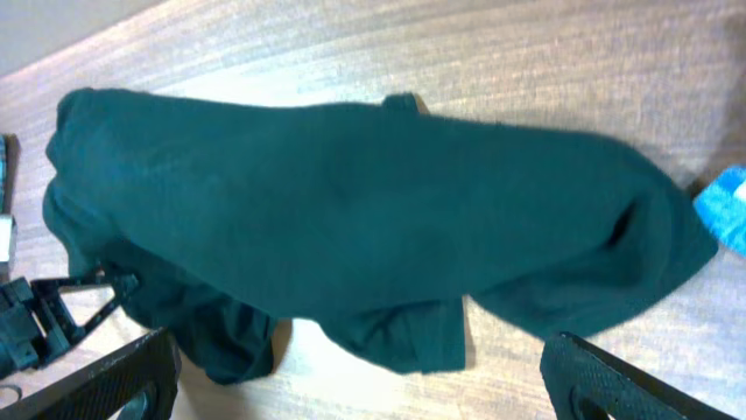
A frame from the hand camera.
### Should the end effector go left or right so it's aligned with the cloth @ 340,214?
left

### How much more forward travel do the fingers need to be level with the cloth @ 340,214 in cm?
16.7

